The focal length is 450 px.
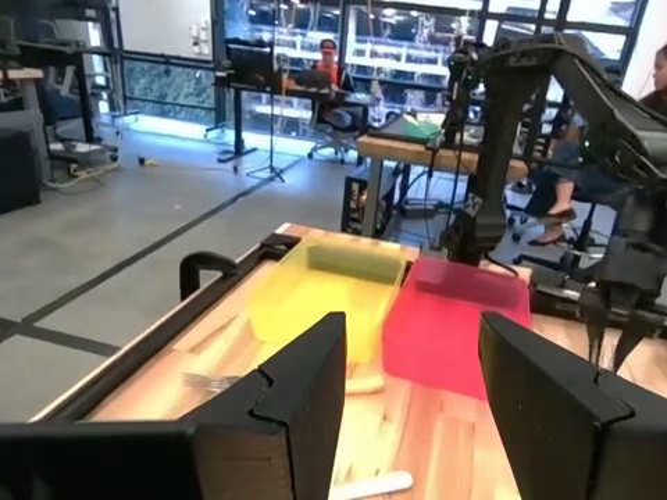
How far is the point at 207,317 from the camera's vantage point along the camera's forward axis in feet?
2.180

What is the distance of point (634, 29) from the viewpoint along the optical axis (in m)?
4.035

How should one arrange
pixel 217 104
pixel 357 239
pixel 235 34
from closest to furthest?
pixel 357 239 < pixel 235 34 < pixel 217 104

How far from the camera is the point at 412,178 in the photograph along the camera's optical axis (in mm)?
3353

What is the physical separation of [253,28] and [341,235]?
13.985 ft

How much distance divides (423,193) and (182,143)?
2.862 m

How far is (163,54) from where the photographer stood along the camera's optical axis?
4.871 m

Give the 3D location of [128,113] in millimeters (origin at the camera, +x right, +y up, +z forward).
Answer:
(-2273, 1527, 5213)

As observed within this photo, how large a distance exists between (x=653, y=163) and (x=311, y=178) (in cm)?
388.3

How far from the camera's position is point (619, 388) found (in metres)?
0.064

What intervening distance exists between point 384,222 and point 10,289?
195.6 cm

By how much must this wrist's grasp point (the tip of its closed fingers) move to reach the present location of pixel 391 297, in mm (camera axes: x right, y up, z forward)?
(74, -57, 612)

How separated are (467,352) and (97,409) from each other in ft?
1.339

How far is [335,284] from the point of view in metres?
0.779

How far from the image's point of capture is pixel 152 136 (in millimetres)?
5215

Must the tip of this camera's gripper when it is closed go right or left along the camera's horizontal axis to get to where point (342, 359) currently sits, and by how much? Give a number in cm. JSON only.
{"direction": "left", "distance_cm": 1.7}

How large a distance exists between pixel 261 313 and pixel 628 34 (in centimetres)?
506.4

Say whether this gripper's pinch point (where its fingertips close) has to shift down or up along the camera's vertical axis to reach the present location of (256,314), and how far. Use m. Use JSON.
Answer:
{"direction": "down", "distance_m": 0.065}

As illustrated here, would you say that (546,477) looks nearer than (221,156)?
Yes

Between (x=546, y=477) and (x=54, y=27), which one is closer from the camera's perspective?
(x=546, y=477)

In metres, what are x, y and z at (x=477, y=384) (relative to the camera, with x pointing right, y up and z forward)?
(0.171, -0.160, 0.521)

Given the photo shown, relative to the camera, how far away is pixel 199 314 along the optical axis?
0.670 meters

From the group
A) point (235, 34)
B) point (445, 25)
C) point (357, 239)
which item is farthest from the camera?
point (235, 34)

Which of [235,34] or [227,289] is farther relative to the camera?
[235,34]

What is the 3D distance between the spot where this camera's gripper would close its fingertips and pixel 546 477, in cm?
4.4

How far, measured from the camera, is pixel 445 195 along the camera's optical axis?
350.7cm

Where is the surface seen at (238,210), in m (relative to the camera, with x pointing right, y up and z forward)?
(-0.692, 0.291, 3.384)
